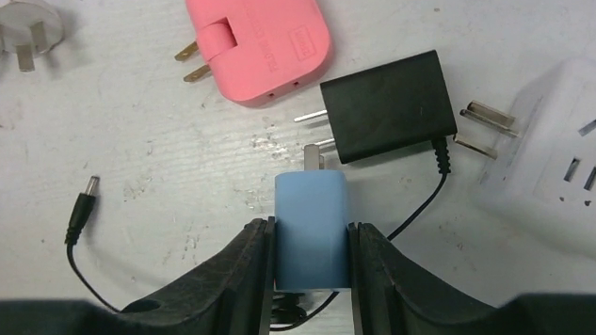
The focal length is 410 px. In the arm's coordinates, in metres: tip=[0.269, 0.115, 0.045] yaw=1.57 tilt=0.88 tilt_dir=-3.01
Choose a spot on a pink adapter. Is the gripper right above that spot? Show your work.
Pink adapter: pixel (263, 43)
Where the gripper would land: (311, 227)
Offset right in the picture ≈ -0.027 m
Offset up in the picture ≈ 0.077 m
Picture right, in the arm's axes = (cos(yaw), sin(yaw)) = (cos(1.57), sin(1.57)) = (0.001, 1.000)
Picture up, in the arm's axes = (-sin(yaw), cos(yaw)) = (-1.000, 0.001)
Move = offset right * picture right + offset up * picture up = -0.027 * (0.001, 1.000) + 0.077 * (-1.000, 0.001) = (-0.077, -0.027) m
Target = tip + move = (0.269, 0.115) + (-0.077, -0.027) = (0.192, 0.088) m
Length of the move = sqrt((-0.077)^2 + (-0.027)^2) = 0.082 m
Lined up (within 0.02 m)? 0.082 >= 0.02, so no
